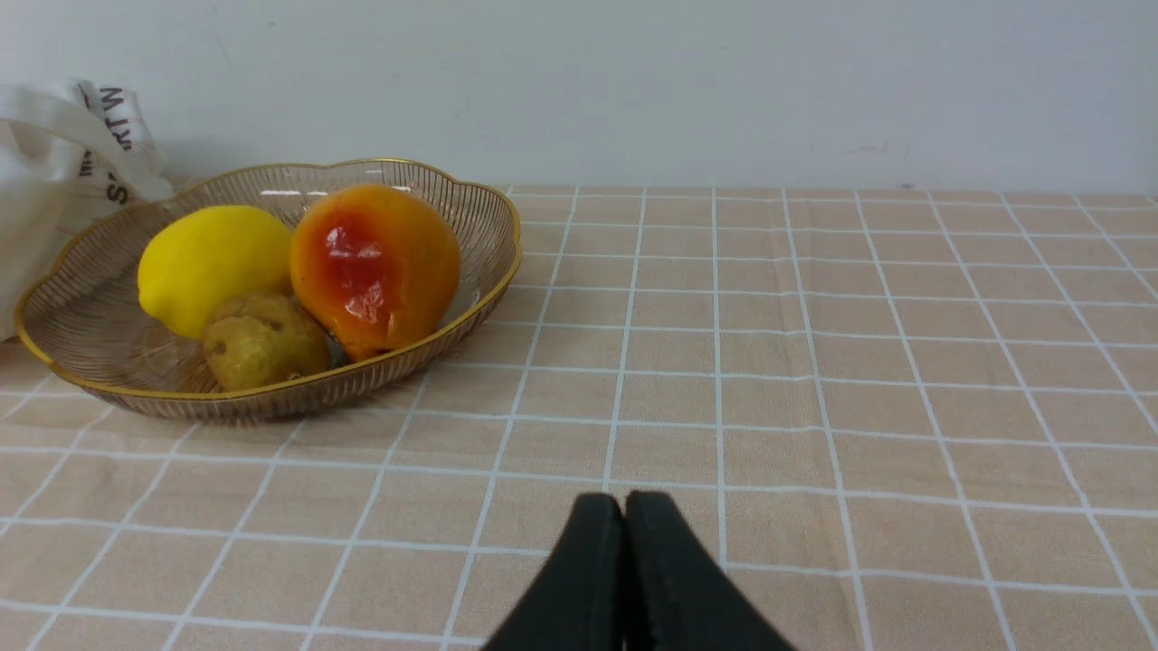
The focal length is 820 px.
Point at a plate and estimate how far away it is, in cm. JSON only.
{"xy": [82, 316], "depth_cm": 42.7}
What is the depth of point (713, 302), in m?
0.462
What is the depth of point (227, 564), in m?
0.317
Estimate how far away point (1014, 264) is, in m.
0.487
